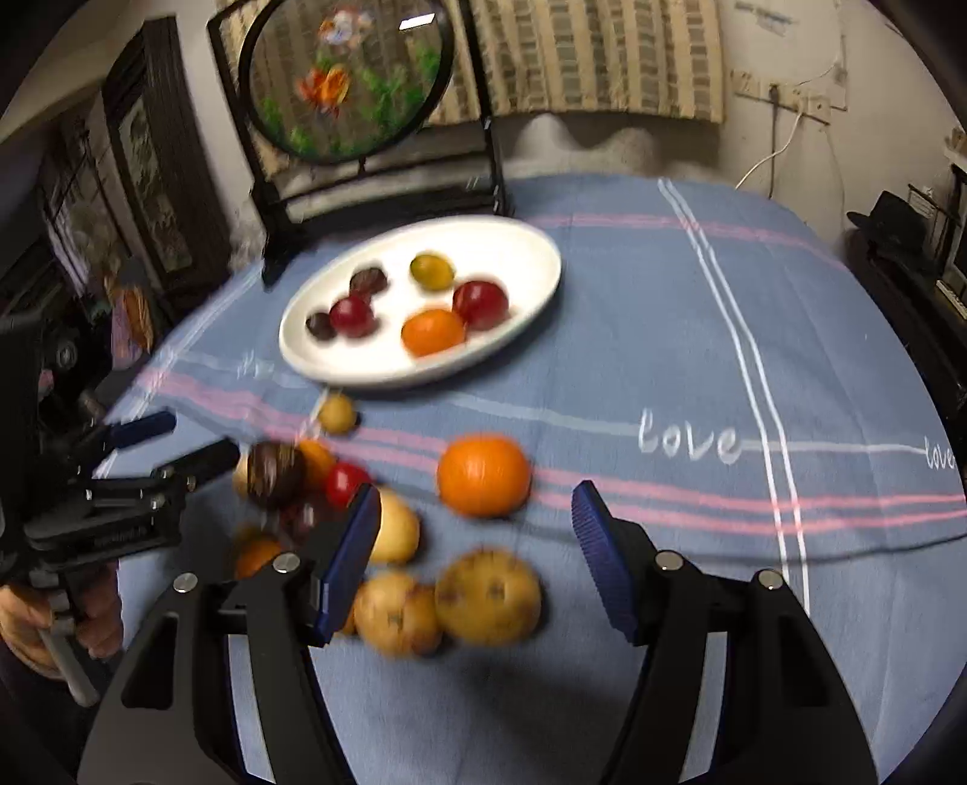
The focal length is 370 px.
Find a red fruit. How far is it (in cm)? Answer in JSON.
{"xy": [481, 304], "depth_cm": 25.6}
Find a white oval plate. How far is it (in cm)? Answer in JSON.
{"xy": [508, 252], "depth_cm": 34.1}
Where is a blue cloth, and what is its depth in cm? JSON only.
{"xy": [706, 366], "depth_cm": 21.7}
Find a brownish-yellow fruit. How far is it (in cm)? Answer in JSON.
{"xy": [488, 595], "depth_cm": 13.1}
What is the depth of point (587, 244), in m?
0.35
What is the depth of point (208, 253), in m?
1.16
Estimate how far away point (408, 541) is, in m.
0.16
